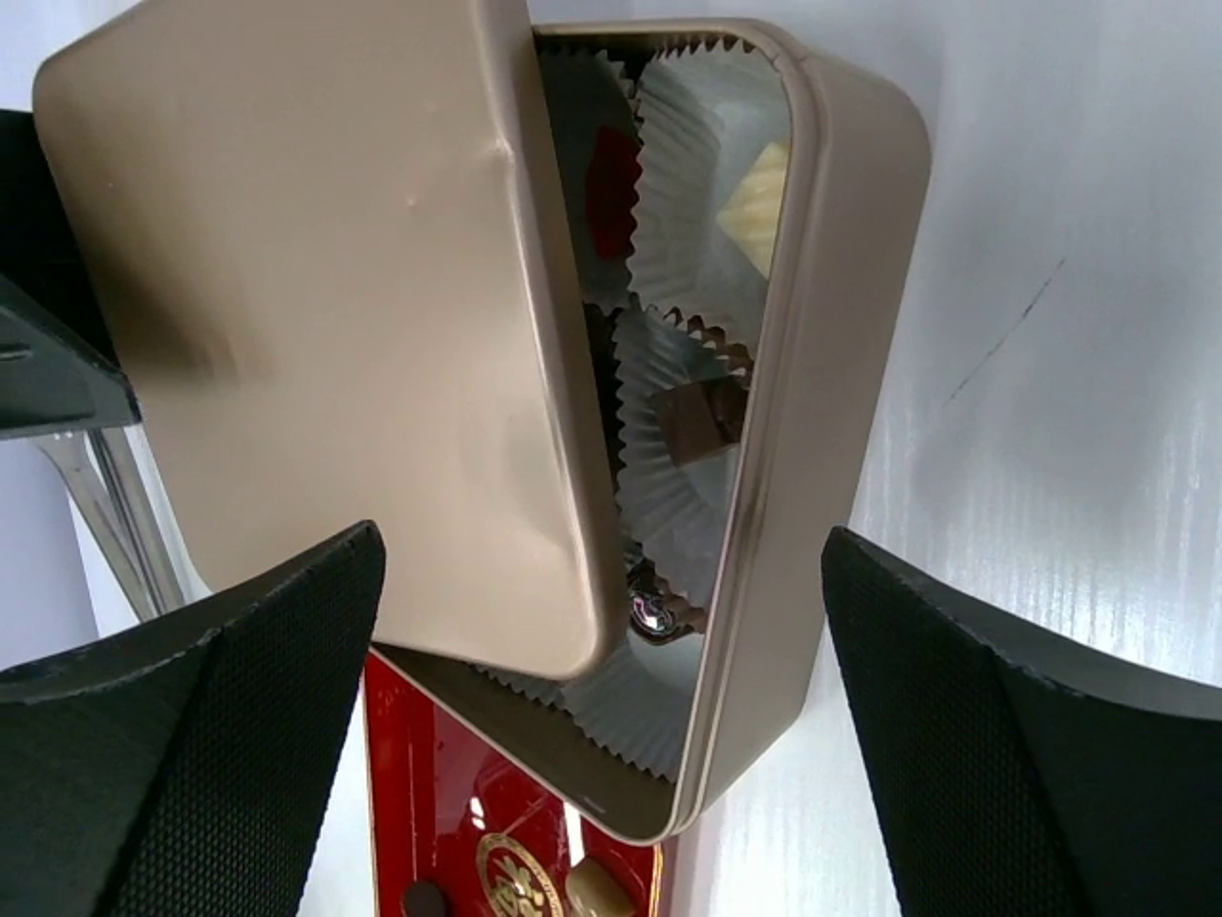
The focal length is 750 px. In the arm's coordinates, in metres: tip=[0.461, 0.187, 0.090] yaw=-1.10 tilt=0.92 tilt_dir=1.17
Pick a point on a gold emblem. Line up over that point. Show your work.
Gold emblem: pixel (520, 889)
Spot straight below the gripper: (773, 482)
Offset right in the image ≈ -0.114 m
Offset up in the image ≈ -0.204 m
Image right, in the arm's axes = (cos(yaw), sin(yaw)) = (cos(-1.10), sin(-1.10)) = (0.454, -0.891)
Image up, in the arm's axes = (-sin(yaw), cos(yaw)) = (0.891, 0.454)
Move = offset right * image right + offset up * image up = -0.114 * (0.454, -0.891) + (-0.204) * (0.891, 0.454) = (-0.234, 0.009) m
New position = tip + move = (0.461, 0.187) + (-0.234, 0.009) = (0.227, 0.196) m
Length of the move = sqrt((-0.234)^2 + 0.009^2) = 0.234 m
Lined up before moving (within 0.02 m)? 0.234 >= 0.02, so no
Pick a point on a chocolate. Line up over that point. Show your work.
Chocolate: pixel (697, 415)
Spot straight below the gripper: (773, 482)
Offset right in the image ≈ -0.013 m
Offset up in the image ≈ 0.019 m
Image right, in the arm's axes = (cos(yaw), sin(yaw)) = (cos(-1.10), sin(-1.10)) = (0.454, -0.891)
Image up, in the arm's axes = (-sin(yaw), cos(yaw)) = (0.891, 0.454)
Move = offset right * image right + offset up * image up = -0.013 * (0.454, -0.891) + 0.019 * (0.891, 0.454) = (0.011, 0.020) m
New position = tip + move = (0.461, 0.187) + (0.011, 0.020) = (0.472, 0.207) m
Length of the move = sqrt(0.011^2 + 0.020^2) = 0.023 m
Lined up before moving (within 0.02 m)? 0.023 >= 0.02, so no
